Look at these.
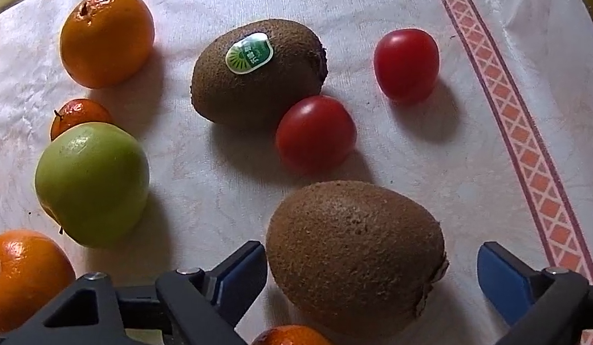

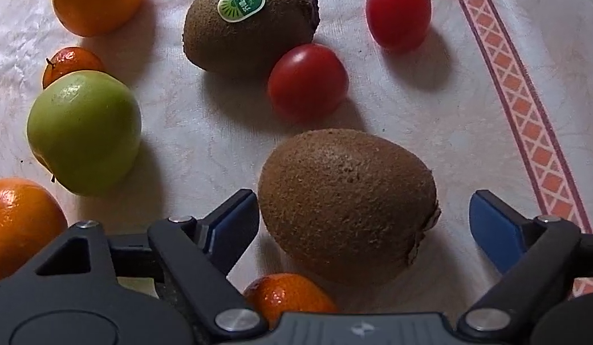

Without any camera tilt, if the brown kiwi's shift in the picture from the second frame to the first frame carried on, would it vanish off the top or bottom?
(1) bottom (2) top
1
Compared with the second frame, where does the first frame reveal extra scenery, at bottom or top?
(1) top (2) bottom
1
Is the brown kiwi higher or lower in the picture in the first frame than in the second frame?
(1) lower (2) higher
1
